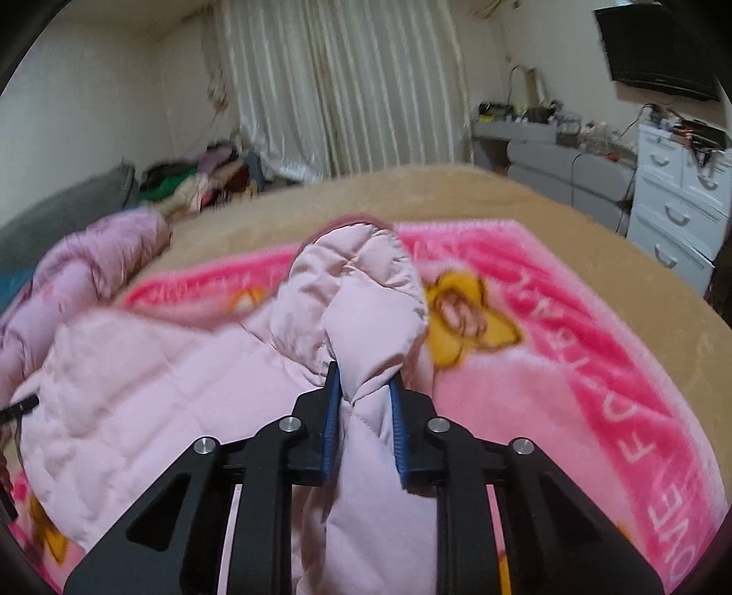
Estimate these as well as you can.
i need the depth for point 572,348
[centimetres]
The camera is 23.5cm from point 572,348.
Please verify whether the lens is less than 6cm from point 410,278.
no
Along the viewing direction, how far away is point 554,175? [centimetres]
It's 128.6cm away.
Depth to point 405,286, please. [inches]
The camera is 5.3in from point 405,286.
